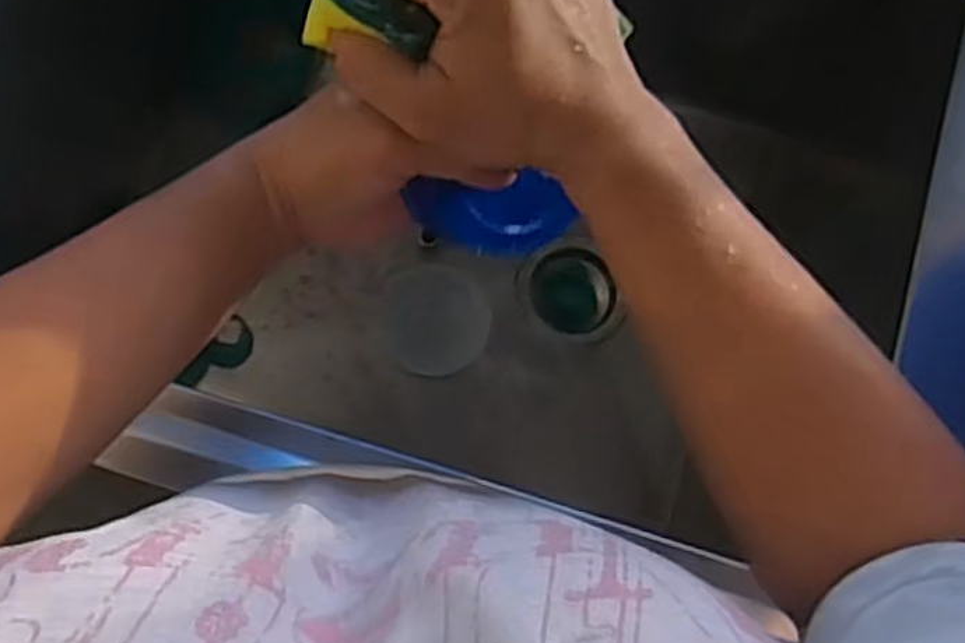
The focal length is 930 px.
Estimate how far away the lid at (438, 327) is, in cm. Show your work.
Opposite edges: (438, 263), (438, 378)
Physical span ≈ 11.3 cm
Apparent span = 378 − 263 = 115 px
Depth = focal length × physical span / apparent span = 930 × 11.3 / 115 = 91.4 cm
